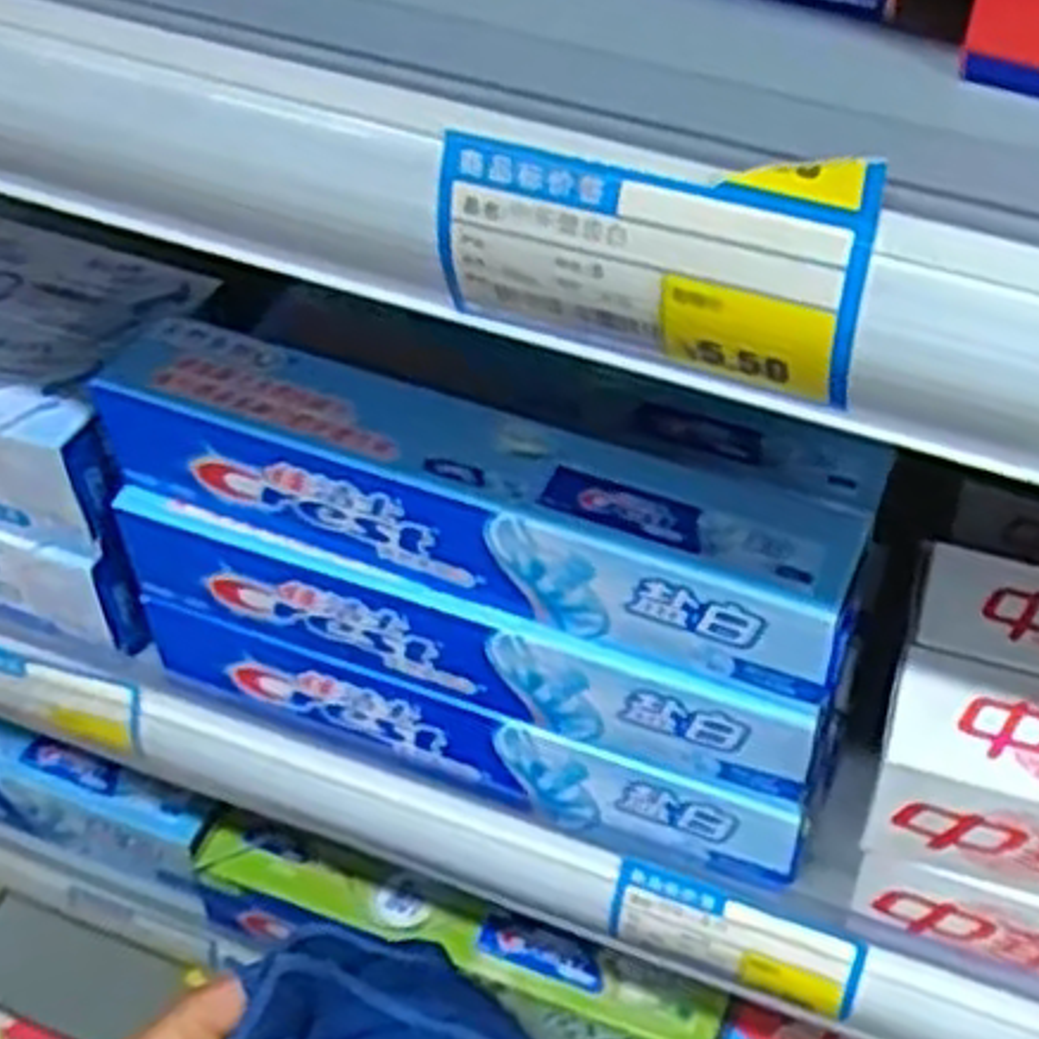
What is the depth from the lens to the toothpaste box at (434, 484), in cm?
35.9
